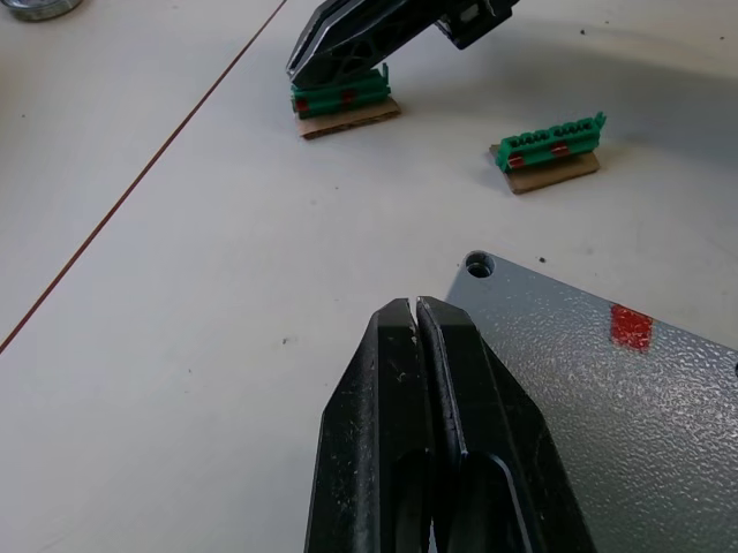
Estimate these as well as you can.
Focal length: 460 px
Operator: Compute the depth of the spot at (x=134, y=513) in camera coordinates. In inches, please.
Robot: around 5.5 in
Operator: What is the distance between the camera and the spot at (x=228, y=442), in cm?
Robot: around 14.9 cm
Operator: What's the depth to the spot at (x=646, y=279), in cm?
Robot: around 17.7 cm
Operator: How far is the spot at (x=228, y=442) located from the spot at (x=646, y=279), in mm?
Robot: around 167 mm
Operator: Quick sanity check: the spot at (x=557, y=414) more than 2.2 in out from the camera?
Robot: yes
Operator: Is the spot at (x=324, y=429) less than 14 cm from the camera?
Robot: yes
